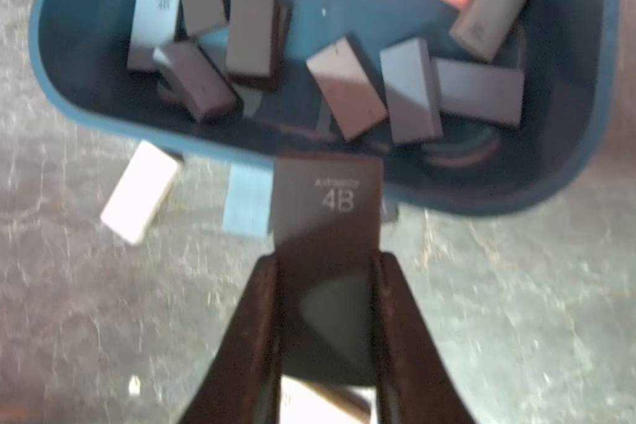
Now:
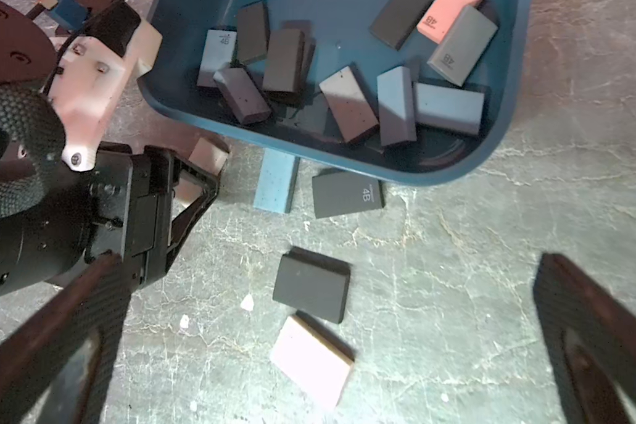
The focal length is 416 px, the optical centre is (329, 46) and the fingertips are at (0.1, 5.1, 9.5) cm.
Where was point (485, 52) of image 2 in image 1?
[520, 18]
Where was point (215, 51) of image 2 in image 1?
[150, 19]
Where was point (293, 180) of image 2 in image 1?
[275, 192]
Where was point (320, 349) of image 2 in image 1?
[331, 410]
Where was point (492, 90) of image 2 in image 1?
[535, 67]
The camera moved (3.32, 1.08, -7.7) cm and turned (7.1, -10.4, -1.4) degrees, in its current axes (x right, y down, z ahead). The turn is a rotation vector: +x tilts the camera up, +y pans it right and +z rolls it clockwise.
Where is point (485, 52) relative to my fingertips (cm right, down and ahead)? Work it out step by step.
In image 1: (520, 18)
Lens distortion: small
Corrected for the turn = (520, 18) rotated by (-7.1, 10.4, 1.4) degrees = (621, 76)
Shift in x = 621 − 485 = 136 px
Pixels from centre = 621 − 329 = 292 px
Depth = (focal length × move right − pixels from centre × move ahead) ÷ shift = (416 × 3.32 − 292 × (-7.7)) ÷ 136 = (1381.12 − (-2248.4)) ÷ 136 = 3629.52 ÷ 136 = 26.7 cm
Right of the camera = (x − centre x) × depth ÷ focal length = (485 − 329) × 26.7 ÷ 416 = 10.0 cm
Down from the camera = (y − centre y) × depth ÷ focal length = (52 − 46) × 26.7 ÷ 416 = 0.4 cm
Offset = (right, down, depth) − fingertips = (10.0, 0.4, 26.7) − (0.1, 5.1, 9.5) = (9.9, -4.7, 17.2) cm
Between the fingers? no
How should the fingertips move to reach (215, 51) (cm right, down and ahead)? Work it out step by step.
In image 1: (150, 19)
Lens distortion: small
Corrected for the turn = (150, 19) rotated by (-7.1, 10.4, 1.4) degrees = (234, 68)
Shift in x = 234 − 215 = 19 px
Pixels from centre = 234 − 329 = -95 px
Depth = (focal length × move right − pixels from centre × move ahead) ÷ shift = (416 × 3.32 − (-95) × (-7.7)) ÷ 19 = (1381.12 − 731.5) ÷ 19 = 649.62 ÷ 19 = 34.2 cm
Right of the camera = (x − centre x) × depth ÷ focal length = (215 − 329) × 34.2 ÷ 416 = -9.4 cm
Down from the camera = (y − centre y) × depth ÷ focal length = (51 − 46) × 34.2 ÷ 416 = 0.4 cm
Offset = (right, down, depth) − fingertips = (-9.4, 0.4, 34.2) − (0.1, 5.1, 9.5) = (-9.5, -4.7, 24.7) cm
Between the fingers? no
